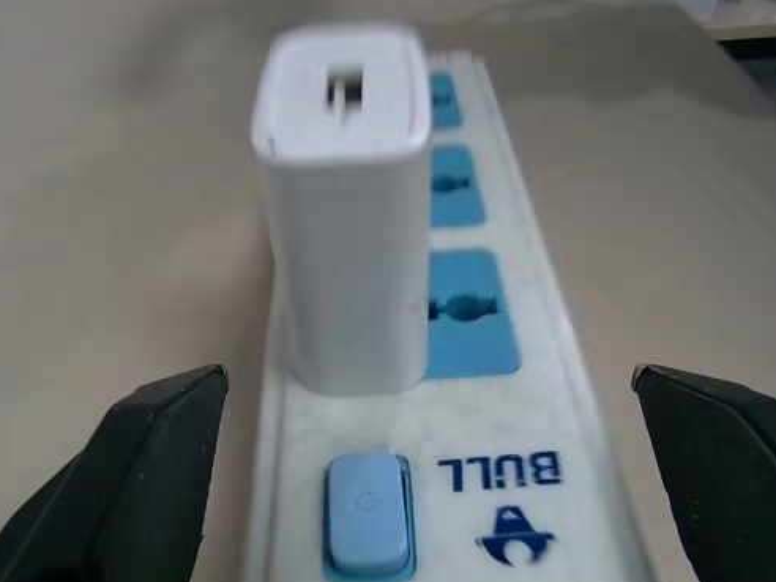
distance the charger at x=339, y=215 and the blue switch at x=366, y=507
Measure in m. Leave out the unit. 0.041
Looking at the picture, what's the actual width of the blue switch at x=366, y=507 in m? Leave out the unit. 0.012
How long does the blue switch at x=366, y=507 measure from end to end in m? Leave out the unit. 0.018
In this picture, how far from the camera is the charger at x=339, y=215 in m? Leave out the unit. 0.083
